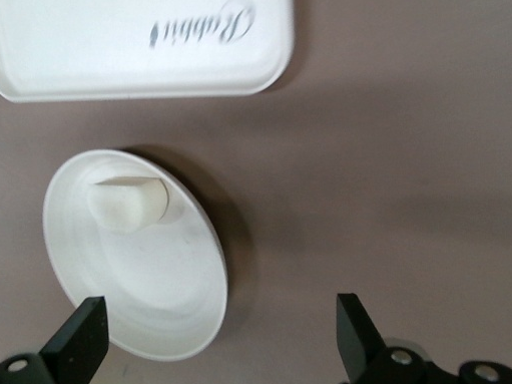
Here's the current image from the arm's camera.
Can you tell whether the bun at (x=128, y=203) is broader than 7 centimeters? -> No.
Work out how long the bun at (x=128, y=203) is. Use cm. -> 6.3 centimeters.
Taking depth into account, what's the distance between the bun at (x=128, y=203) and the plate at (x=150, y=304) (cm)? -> 13.0 centimeters.
